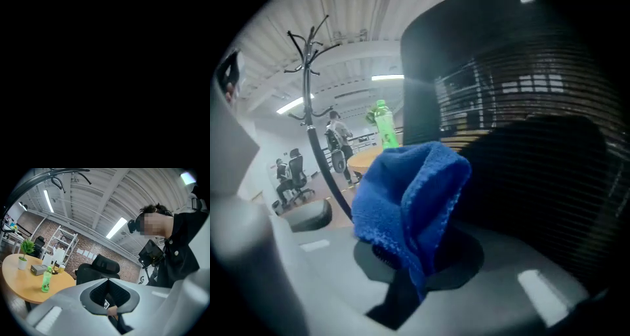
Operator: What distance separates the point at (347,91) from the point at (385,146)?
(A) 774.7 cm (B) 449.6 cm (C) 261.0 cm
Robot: B
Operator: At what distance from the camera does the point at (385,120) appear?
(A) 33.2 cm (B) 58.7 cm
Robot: A
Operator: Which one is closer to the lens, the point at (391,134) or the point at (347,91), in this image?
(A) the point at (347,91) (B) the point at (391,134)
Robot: B
